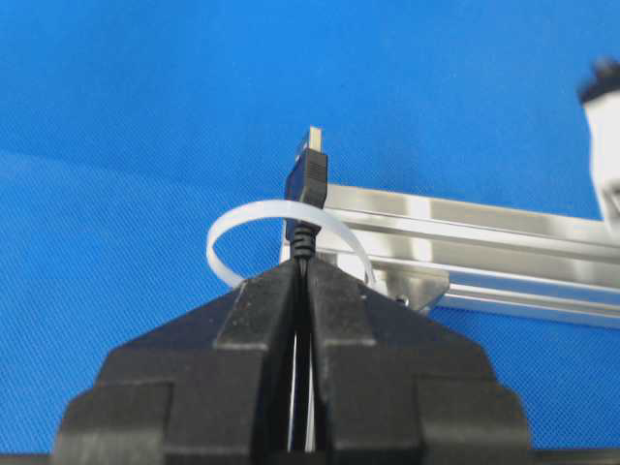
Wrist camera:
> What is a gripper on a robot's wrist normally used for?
It is used for grasping and moving objects.
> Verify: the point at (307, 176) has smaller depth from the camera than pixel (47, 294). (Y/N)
Y.
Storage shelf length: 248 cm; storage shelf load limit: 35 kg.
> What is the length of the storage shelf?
The storage shelf is 248 cm long.
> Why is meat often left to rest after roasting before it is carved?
Resting helps the meat keep its juices when it is cut.
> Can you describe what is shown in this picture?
A black gripper reaches toward a silver metal rail on a blue surface, with a curved white strip looping around near its tip.
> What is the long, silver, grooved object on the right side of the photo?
A metal rail
